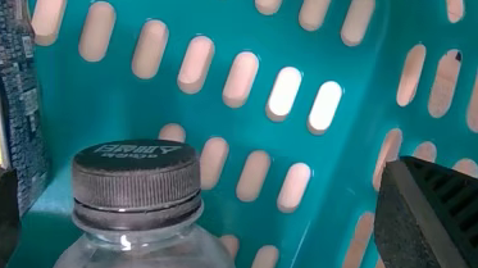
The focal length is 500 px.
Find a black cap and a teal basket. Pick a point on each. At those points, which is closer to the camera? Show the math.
Black cap: at (131, 184), depth ≈ 14.1 cm
Teal basket: at (332, 66), depth ≈ 19.7 cm
Compare the depths: 14.1 < 19.7
Closer: black cap
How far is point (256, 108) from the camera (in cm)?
19.7
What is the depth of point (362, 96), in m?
0.200
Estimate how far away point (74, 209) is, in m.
0.152
